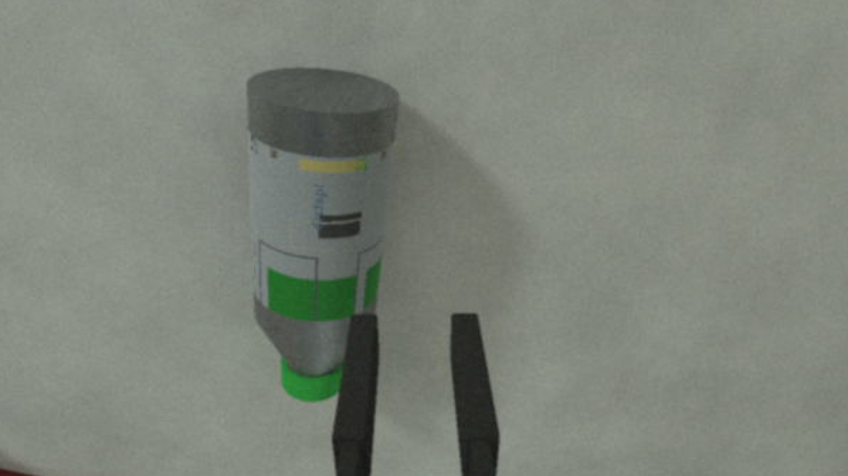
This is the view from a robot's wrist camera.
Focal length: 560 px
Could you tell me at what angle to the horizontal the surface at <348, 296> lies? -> 30 degrees
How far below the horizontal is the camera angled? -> 59 degrees
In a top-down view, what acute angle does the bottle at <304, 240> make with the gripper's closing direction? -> 82 degrees
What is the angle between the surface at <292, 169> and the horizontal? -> 18 degrees
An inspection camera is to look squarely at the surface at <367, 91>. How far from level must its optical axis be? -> 0 degrees
